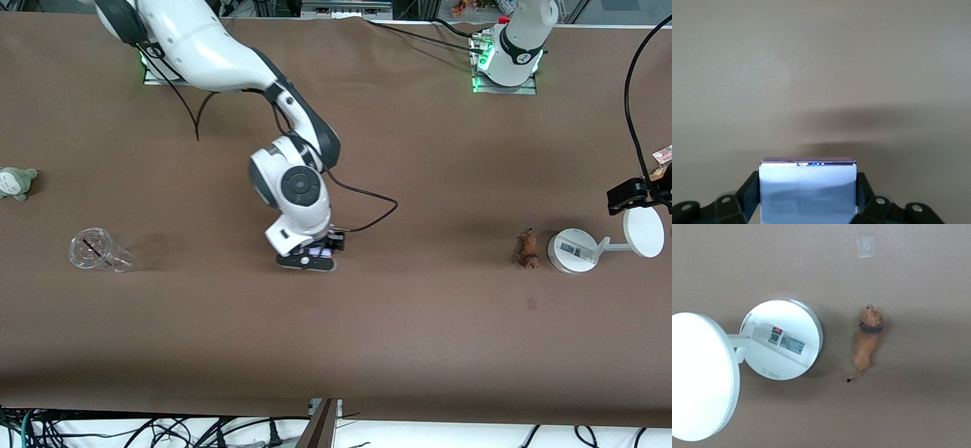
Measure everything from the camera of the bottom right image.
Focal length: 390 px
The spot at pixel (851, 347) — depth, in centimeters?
Around 57.8cm.
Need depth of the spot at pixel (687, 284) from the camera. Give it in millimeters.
The depth is 594mm.
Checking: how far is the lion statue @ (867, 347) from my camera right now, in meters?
It's about 0.521m away.
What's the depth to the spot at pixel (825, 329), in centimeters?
I'd estimate 57.8cm.
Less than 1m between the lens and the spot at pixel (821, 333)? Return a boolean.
true
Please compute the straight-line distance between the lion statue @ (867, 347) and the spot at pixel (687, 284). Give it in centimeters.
I'd say 29.1cm.
